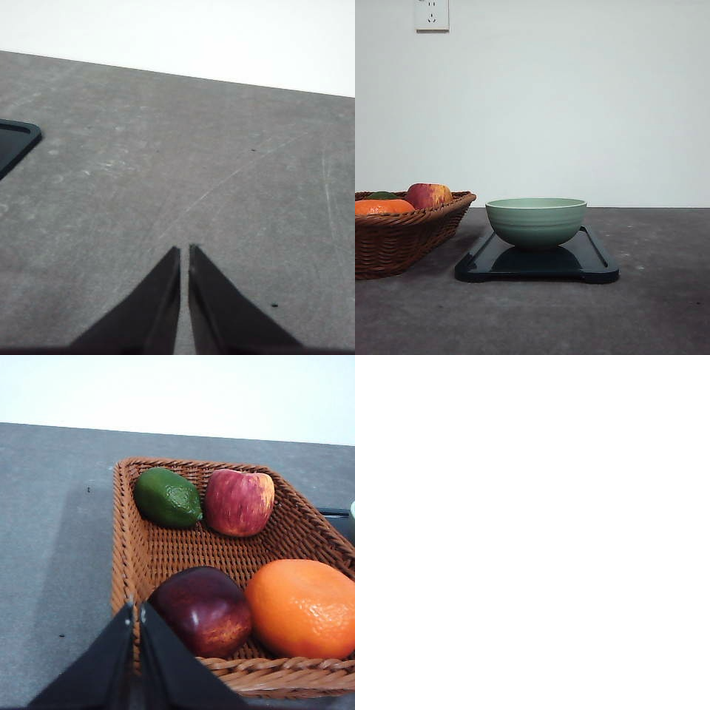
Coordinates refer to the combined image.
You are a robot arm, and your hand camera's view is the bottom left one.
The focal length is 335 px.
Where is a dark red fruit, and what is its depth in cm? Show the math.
Location: (204, 610)
Edges: (176, 574), (239, 647)
Span in pixels = √((239 − 176)² + (647 − 574)²) = 96 px
Real span ≈ 5.8 cm
Distance = focal length × real span / span in pixels = 335 × 5.8 / 96 = 20.2 cm
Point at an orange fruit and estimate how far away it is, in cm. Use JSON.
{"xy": [305, 609], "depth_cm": 20.6}
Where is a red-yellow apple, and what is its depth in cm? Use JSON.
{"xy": [239, 501], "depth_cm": 33.1}
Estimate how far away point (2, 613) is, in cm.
26.9
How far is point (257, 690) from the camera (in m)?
0.17
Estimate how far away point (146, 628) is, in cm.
10.3
